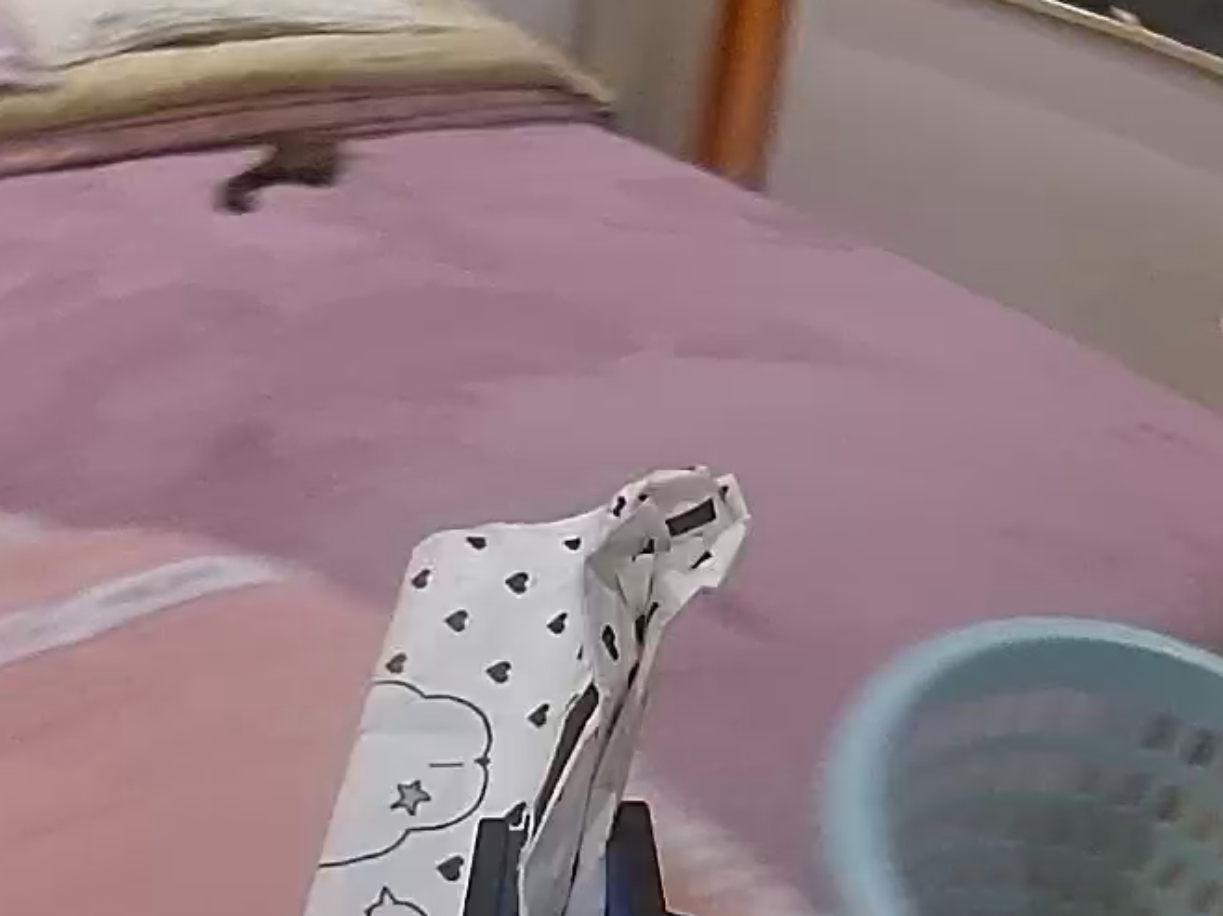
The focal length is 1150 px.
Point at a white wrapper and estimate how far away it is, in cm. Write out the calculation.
Position in the image: (523, 640)
Edge pixels: (364, 711), (622, 787)
Size in pixels = sqrt((622 - 364)^2 + (787 - 711)^2) = 269 px
Actual size: about 3.6 cm
Distance = focal length * actual size / size in pixels = 1150 * 3.6 / 269 = 15.4 cm
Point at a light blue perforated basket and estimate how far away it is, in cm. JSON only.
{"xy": [1058, 809], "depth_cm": 45.6}
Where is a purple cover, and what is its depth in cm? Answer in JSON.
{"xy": [512, 322], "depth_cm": 105.7}
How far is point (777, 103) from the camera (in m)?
2.292
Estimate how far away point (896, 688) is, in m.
0.375
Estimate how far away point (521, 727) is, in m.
0.150
